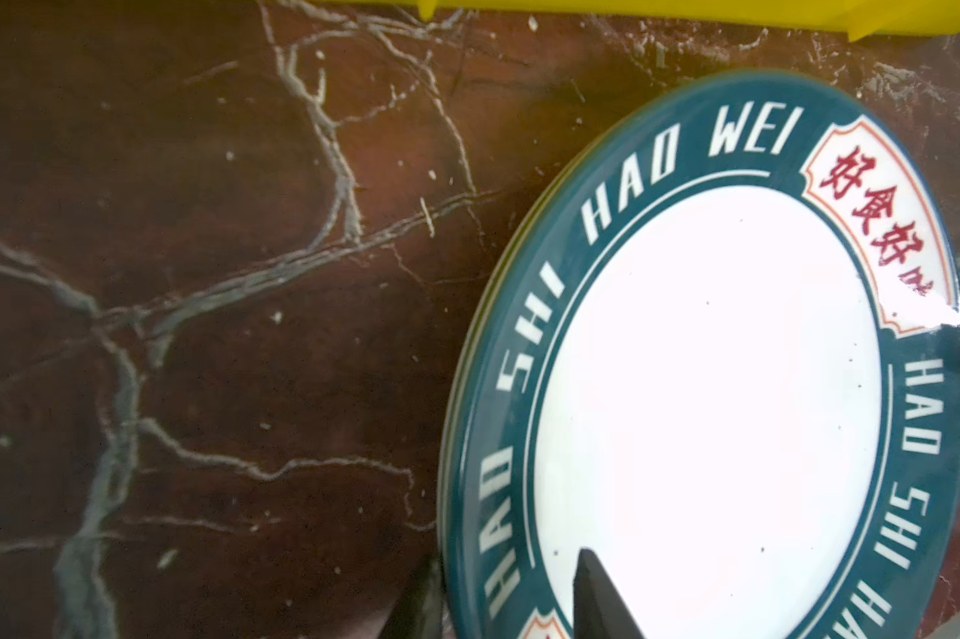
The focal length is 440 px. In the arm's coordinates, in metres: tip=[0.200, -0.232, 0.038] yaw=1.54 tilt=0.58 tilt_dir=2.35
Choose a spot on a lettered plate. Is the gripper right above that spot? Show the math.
Lettered plate: at (711, 399)
Where the gripper would land: (502, 570)
Error right in the image ≈ 0.076 m
Error up in the image ≈ 0.025 m
Image right, in the arm's axes = (cos(yaw), sin(yaw)) = (cos(1.54), sin(1.54)) = (0.031, 1.000)
Image up, in the arm's axes = (-sin(yaw), cos(yaw)) = (-1.000, 0.031)
Move = error right × image right + error up × image up = 0.076 × (0.031, 1.000) + 0.025 × (-1.000, 0.031) = (-0.023, 0.077) m
New position = tip + move = (0.200, -0.232) + (-0.023, 0.077) = (0.177, -0.155) m
Length of the move = √((-0.023)² + 0.077²) = 0.080 m
Lined up (within 0.02 m)? 0.080 ≥ 0.02, so no
